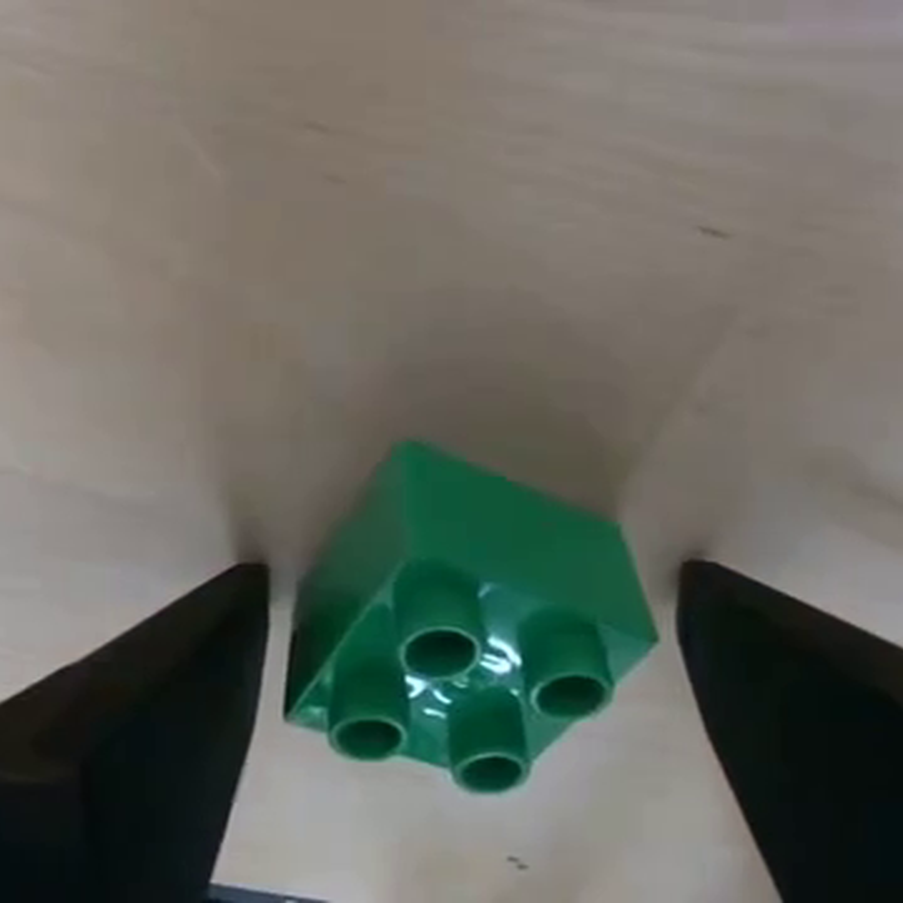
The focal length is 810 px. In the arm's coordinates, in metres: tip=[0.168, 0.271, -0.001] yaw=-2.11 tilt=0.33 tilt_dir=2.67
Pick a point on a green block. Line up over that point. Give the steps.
Green block: at (472, 630)
Where the gripper would land: (468, 593)
Offset right in the image ≈ -0.003 m
Offset up in the image ≈ 0.016 m (measured in the arm's xy plane; from this camera angle, the point appears below the landing spot)
Image right, in the arm's axes = (cos(yaw), sin(yaw)) = (cos(-2.11), sin(-2.11)) = (-0.513, -0.858)
Image up, in the arm's axes = (-sin(yaw), cos(yaw)) = (0.858, -0.513)
Move = offset right × image right + offset up × image up = -0.003 × (-0.513, -0.858) + 0.016 × (0.858, -0.513) = (0.015, -0.006) m
Target = tip + move = (0.168, 0.271) + (0.015, -0.006) = (0.183, 0.265) m
Length of the move = √(0.015² + (-0.006)²) = 0.016 m
Lined up to begin with (within 0.02 m)? 0.016 < 0.02, so yes
